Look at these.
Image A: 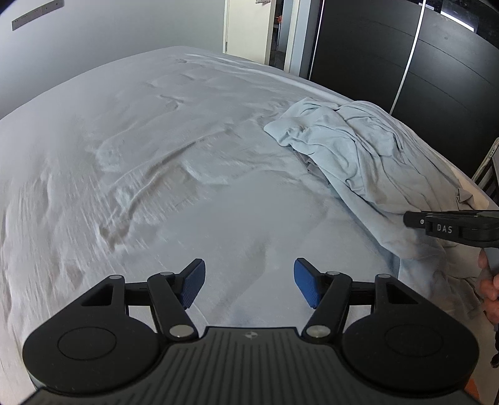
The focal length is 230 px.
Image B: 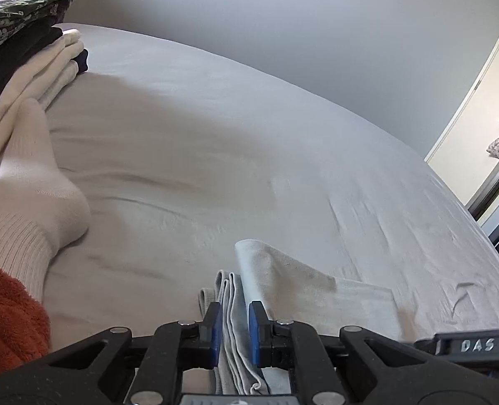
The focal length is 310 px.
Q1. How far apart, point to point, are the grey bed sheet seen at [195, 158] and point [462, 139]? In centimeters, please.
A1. Just about 234.8 cm.

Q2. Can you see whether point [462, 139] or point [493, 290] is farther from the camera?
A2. The farther one is point [462, 139].

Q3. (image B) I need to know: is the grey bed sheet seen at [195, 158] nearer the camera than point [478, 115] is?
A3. yes

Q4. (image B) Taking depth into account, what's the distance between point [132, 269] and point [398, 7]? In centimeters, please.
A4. I'd say 226.2 cm.

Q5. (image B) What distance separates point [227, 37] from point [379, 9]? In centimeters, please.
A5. I get 103.1 cm.

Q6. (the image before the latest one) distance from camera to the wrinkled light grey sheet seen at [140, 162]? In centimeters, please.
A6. About 34.1 cm.

